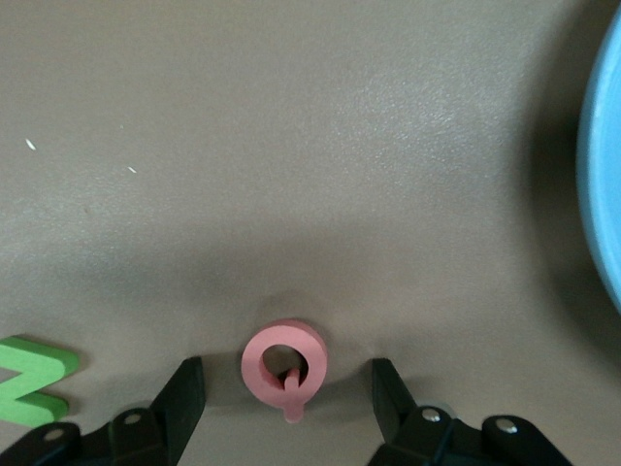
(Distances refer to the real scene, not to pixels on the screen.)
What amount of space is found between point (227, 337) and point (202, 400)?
1.08 inches

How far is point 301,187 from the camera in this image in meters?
0.14

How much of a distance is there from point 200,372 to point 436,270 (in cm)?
10.0

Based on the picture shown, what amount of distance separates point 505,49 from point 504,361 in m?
0.12

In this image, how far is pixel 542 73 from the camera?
0.13 metres

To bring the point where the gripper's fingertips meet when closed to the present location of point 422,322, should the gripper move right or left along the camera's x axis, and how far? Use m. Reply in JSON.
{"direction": "right", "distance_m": 0.054}

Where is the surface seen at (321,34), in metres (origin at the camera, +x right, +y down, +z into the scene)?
(0.003, -0.073, 0.137)

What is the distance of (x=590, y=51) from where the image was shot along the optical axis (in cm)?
13.2

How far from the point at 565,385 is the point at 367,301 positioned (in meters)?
0.09

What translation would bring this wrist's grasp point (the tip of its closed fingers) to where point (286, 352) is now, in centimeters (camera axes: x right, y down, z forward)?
(0.0, -1.3, -1.5)

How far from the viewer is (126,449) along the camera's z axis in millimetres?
92

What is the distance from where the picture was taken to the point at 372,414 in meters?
0.15

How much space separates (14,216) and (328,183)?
12.4 cm

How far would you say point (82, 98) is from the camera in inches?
5.56

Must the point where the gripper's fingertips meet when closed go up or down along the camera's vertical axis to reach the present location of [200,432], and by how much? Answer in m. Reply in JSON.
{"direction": "down", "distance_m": 0.022}

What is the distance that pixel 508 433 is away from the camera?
0.10 meters

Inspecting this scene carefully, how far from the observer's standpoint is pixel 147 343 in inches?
5.91

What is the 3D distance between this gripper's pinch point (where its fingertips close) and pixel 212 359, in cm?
3.4

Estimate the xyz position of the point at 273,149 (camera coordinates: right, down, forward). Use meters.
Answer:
(-0.015, -0.032, 0.141)

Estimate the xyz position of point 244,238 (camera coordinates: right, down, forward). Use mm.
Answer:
(-26, 1, 145)

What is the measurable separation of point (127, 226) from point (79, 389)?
0.07 meters

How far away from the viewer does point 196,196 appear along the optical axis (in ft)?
0.47
